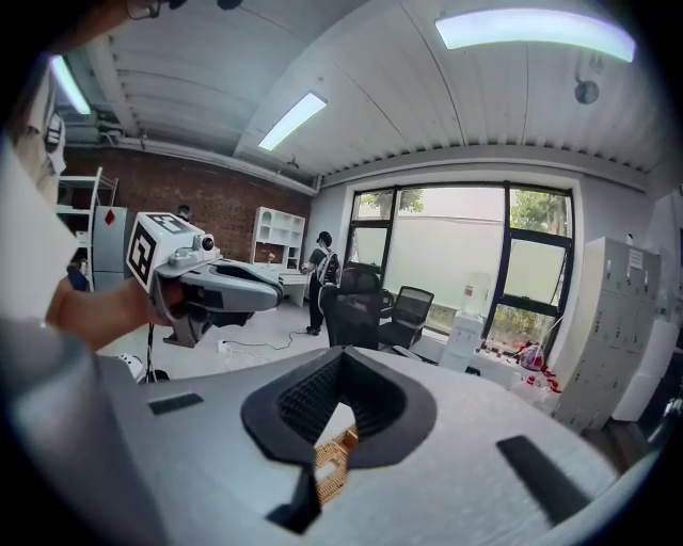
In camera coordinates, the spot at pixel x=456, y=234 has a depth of 6.7 feet.
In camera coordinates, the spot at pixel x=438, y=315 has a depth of 7.1 feet.
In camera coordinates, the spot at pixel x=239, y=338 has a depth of 5.9 feet.
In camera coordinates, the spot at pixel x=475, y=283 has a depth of 4.6 feet.
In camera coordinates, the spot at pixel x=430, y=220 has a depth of 7.5 feet.
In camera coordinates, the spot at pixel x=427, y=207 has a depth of 7.6 feet.
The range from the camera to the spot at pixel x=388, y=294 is 8.3 feet.
